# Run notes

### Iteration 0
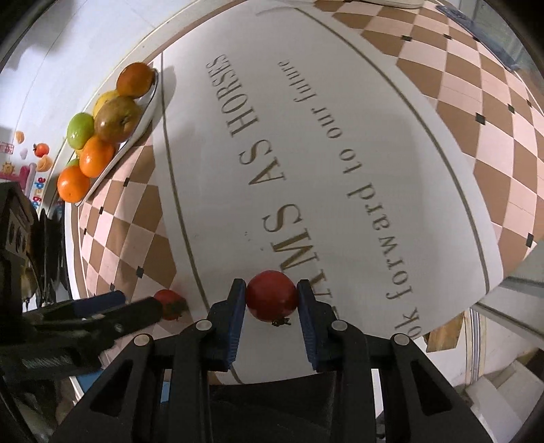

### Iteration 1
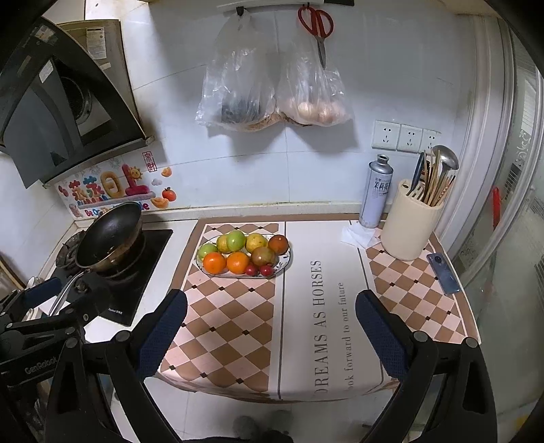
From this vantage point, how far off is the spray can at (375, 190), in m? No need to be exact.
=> 0.57m
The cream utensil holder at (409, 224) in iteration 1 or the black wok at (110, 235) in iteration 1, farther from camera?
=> the black wok
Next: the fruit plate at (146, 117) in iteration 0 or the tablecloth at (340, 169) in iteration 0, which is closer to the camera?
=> the tablecloth
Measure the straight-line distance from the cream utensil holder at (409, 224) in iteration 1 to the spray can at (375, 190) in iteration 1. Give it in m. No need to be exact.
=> 0.15m
